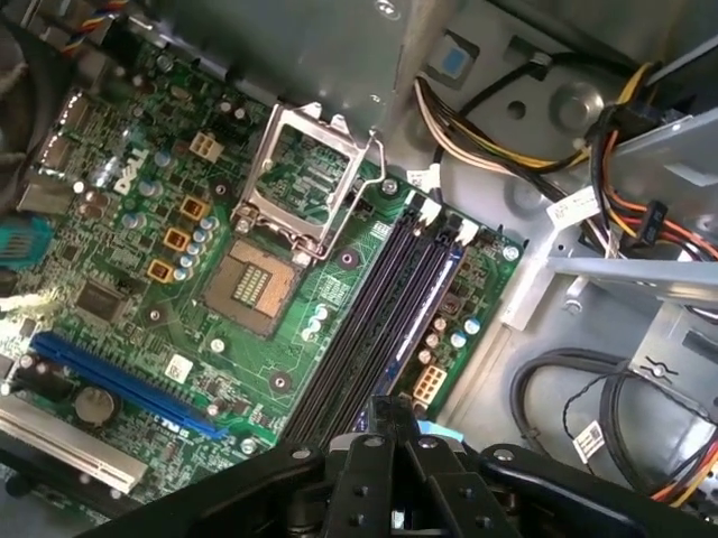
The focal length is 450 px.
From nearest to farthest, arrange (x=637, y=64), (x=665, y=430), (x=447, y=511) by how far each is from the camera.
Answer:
(x=447, y=511)
(x=637, y=64)
(x=665, y=430)

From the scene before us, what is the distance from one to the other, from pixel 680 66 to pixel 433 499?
0.19 meters

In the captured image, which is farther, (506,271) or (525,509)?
(506,271)

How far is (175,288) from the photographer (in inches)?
9.17

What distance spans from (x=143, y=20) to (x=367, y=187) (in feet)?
0.46

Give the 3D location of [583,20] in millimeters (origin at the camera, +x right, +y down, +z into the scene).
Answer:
(109, -123, 213)

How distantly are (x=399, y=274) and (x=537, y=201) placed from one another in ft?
0.29

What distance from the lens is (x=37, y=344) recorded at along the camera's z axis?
224 millimetres

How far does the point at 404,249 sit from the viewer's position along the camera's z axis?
226 mm

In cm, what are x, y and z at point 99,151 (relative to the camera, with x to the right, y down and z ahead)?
(-13.6, -6.4, 22.9)

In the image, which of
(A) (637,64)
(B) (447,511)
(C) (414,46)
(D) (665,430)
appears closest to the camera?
(B) (447,511)

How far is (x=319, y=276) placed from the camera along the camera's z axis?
0.763 feet

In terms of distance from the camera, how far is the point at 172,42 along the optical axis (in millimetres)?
228

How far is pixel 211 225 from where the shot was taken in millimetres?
224

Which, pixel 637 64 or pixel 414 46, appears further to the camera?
pixel 637 64

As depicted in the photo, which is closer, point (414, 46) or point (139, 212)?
point (414, 46)

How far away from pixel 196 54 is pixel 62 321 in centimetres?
15.9

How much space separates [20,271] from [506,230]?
261mm

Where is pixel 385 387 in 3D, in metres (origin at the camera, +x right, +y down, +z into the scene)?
(0.013, 0.057, 0.222)

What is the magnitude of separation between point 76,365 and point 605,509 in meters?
0.24

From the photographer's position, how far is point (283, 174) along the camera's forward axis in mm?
230

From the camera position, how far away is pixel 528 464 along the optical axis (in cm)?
10.2

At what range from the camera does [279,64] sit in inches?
7.16
